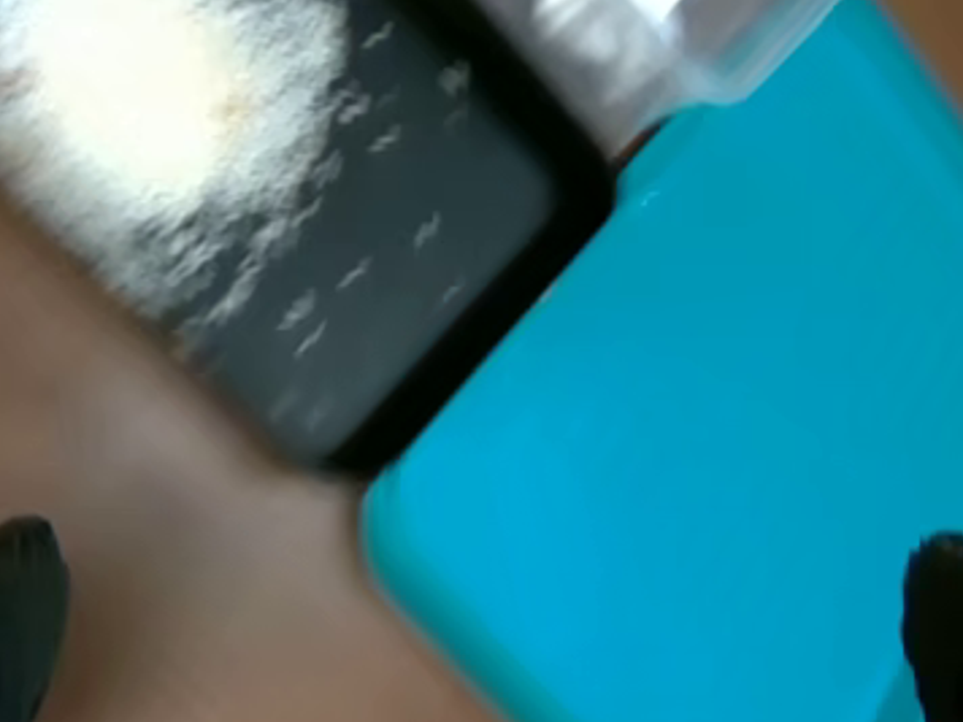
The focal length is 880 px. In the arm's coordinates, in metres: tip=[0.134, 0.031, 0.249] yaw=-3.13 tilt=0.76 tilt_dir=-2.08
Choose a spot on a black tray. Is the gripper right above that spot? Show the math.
Black tray: at (501, 171)
Where the gripper would land: (182, 460)
Error right in the image ≈ 0.128 m
Error up in the image ≈ 0.128 m
Image right, in the arm's axes = (cos(yaw), sin(yaw)) = (cos(-3.13), sin(-3.13)) = (-1.000, -0.012)
Image up, in the arm's axes = (-sin(yaw), cos(yaw)) = (0.012, -1.000)
Move = error right · image right + error up · image up = 0.128 · (-1.000, -0.012) + 0.128 · (0.012, -1.000) = (-0.126, -0.130) m
New position = tip + move = (0.134, 0.031) + (-0.126, -0.130) = (0.008, -0.099) m
Length of the move = √((-0.126)² + (-0.130)²) = 0.181 m
Lined up (within 0.02 m)? 0.181 ≥ 0.02, so no
